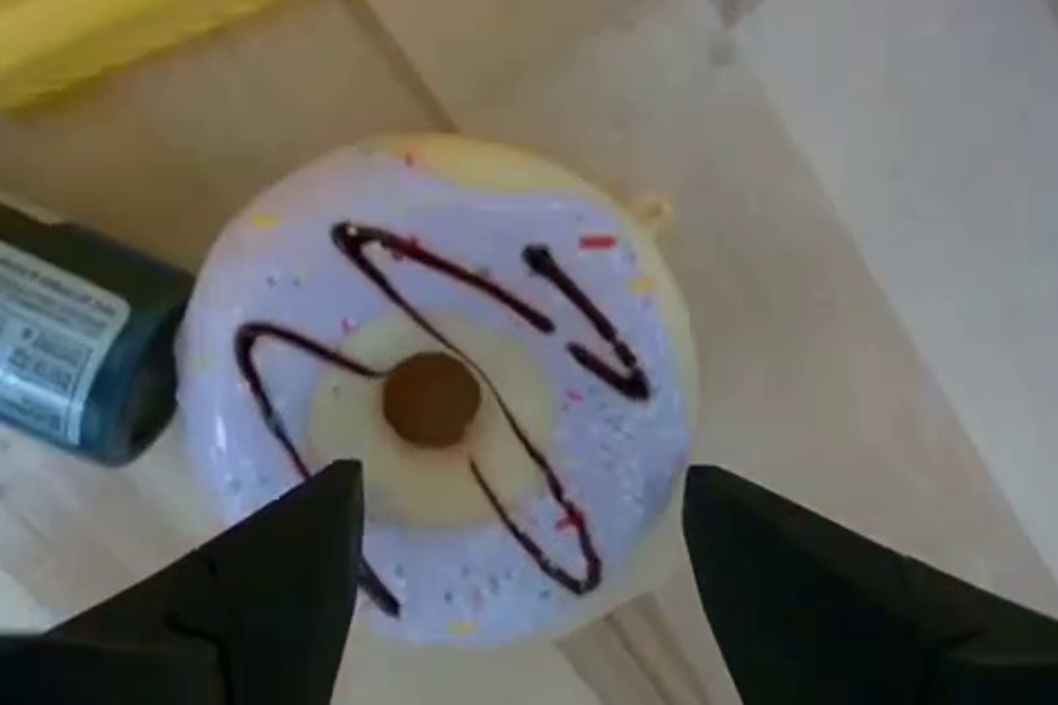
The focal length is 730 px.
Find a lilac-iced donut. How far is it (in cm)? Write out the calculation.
Location: (440, 420)
Edge pixels: (230, 224), (651, 526)
Size in pixels = sqrt((651 - 230)^2 + (526 - 224)^2) = 518 px
Physical size: about 7.8 cm
Distance = focal length * physical size / size in pixels = 730 * 7.8 / 518 = 11.0 cm
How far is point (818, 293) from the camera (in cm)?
12.5
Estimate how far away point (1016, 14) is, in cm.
11.0
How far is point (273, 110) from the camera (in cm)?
12.4
